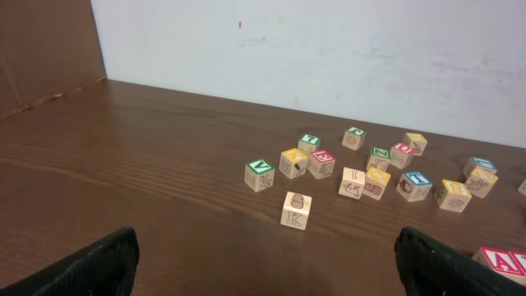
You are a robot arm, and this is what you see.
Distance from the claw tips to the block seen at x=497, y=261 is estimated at 30 centimetres.
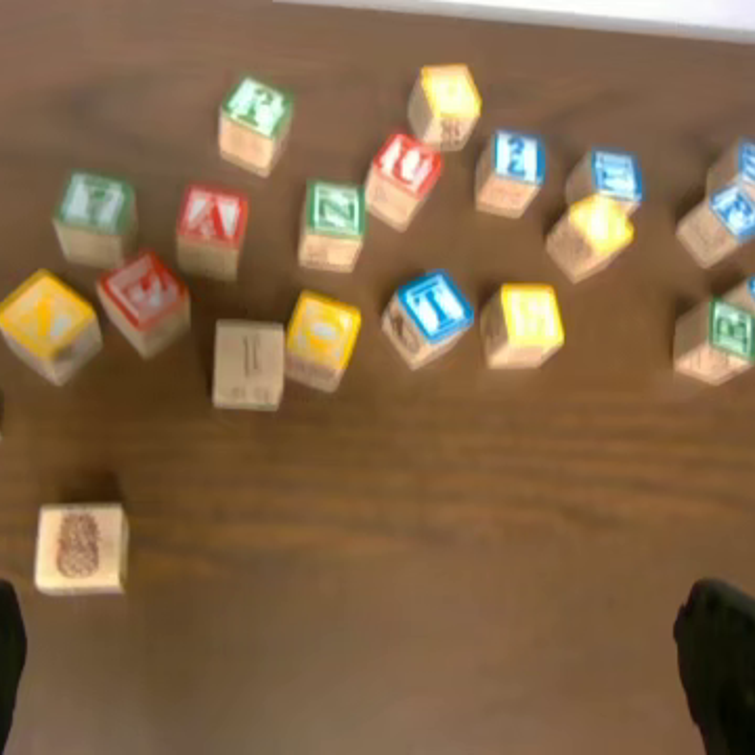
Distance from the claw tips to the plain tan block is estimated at 19 centimetres.
